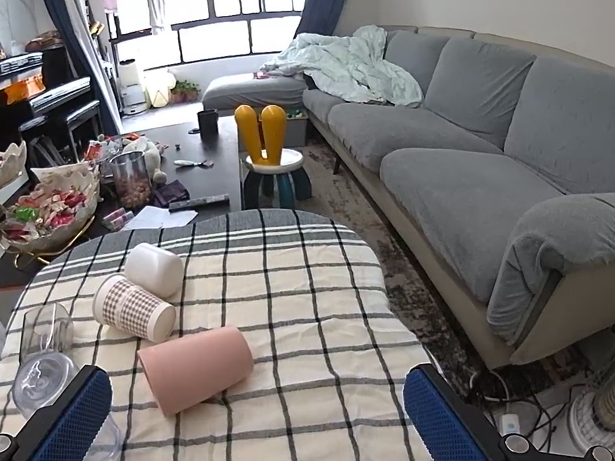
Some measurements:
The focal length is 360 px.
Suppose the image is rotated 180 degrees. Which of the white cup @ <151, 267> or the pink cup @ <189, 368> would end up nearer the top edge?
the pink cup
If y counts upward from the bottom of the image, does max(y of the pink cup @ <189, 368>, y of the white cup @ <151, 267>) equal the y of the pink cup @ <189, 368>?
no
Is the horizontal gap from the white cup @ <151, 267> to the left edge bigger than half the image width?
no
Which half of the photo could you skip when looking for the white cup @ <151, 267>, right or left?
right
